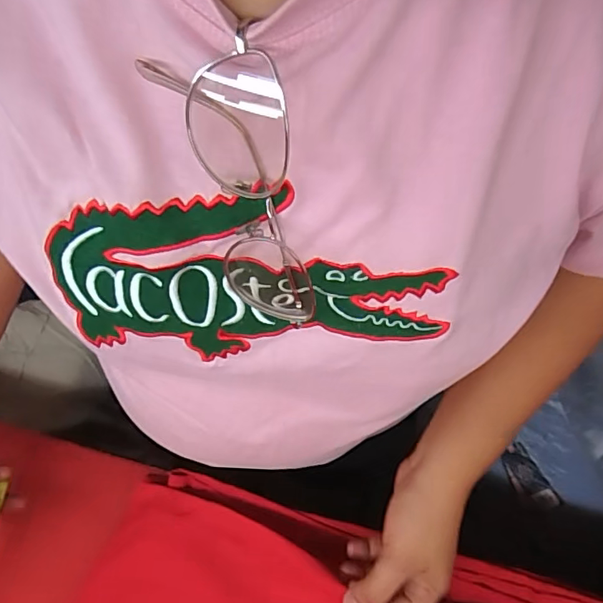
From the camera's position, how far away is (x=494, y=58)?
18.3 centimetres

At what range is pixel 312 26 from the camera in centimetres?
17.5

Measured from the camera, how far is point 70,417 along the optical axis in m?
0.816

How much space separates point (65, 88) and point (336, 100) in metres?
0.111

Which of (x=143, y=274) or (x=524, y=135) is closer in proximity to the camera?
(x=524, y=135)

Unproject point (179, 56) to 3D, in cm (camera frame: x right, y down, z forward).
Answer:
(-4.6, -9.3, 18.8)

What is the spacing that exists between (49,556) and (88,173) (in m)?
0.457

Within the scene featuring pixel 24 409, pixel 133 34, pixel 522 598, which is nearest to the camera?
pixel 133 34

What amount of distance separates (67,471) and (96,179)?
447mm

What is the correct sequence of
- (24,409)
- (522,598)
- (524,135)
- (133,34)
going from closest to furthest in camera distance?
(133,34) → (524,135) → (522,598) → (24,409)

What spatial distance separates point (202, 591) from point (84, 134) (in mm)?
423

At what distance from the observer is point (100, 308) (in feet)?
0.875

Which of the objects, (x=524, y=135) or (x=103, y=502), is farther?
(x=103, y=502)

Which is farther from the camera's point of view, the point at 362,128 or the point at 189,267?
the point at 189,267

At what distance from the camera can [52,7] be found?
0.189 m

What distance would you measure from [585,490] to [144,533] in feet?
2.278

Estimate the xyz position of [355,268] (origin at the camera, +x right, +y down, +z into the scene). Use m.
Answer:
(0.026, -0.016, 0.236)

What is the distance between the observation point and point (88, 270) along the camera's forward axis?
0.254m

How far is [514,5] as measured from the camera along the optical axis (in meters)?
0.174

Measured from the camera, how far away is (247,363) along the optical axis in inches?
11.26

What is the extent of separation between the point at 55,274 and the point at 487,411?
1.040 ft

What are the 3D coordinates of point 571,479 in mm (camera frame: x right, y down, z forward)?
(440, 291, 810)

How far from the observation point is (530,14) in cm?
17.7
